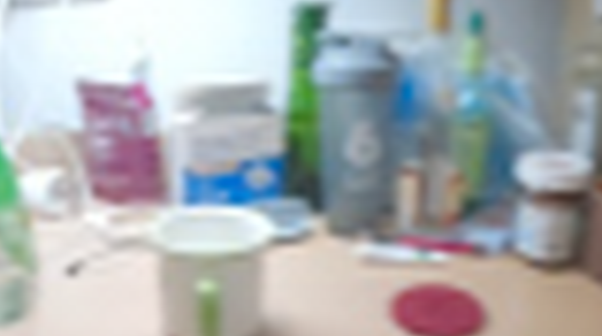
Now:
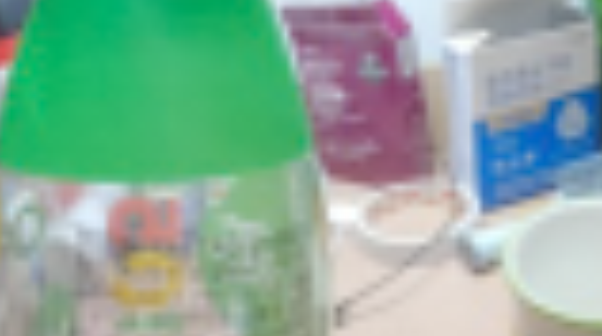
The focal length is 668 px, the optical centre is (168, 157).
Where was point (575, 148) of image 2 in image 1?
[261, 194]
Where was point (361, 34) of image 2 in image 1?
[124, 105]
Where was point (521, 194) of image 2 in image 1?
hidden
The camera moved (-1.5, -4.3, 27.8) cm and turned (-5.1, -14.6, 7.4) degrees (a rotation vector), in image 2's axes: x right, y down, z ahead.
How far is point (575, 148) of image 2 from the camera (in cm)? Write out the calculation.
In image 1: (261, 194)
Lens distortion: too large to triangulate
Estimated depth: about 45.2 cm
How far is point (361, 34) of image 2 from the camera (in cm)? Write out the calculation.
In image 1: (124, 105)
Lens distortion: too large to triangulate
Estimated depth: about 49.0 cm
